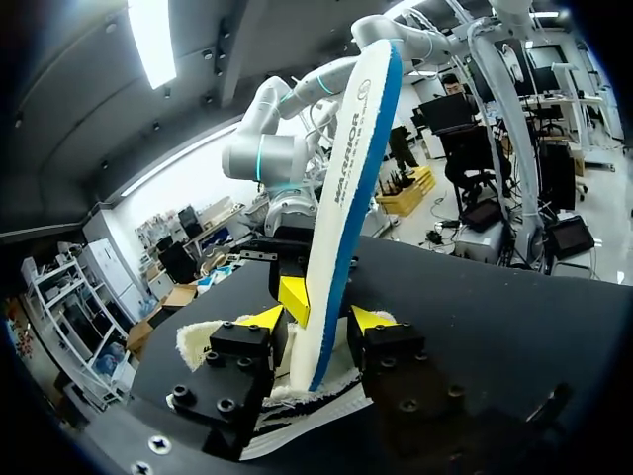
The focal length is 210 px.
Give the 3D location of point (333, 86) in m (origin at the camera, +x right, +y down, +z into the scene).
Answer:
(0.046, -0.431, 0.510)

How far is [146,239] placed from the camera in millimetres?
3522

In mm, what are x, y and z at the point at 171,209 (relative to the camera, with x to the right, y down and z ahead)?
(-3225, -498, 3756)

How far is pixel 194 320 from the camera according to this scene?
434 mm

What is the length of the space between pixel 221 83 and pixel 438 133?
370.4 cm

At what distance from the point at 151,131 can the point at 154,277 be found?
9.798 feet

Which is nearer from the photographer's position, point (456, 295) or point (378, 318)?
point (378, 318)

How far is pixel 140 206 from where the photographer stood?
3.38 metres

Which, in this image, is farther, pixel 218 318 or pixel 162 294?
pixel 162 294

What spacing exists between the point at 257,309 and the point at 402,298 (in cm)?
25.8

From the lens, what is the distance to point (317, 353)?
0.10 metres

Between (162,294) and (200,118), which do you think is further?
(200,118)

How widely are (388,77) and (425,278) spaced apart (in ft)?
0.78

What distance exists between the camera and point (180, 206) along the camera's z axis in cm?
384.9

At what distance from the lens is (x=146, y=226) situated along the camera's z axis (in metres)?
3.50

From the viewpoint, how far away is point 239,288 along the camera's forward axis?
1.600 ft

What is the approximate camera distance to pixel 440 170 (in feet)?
9.37
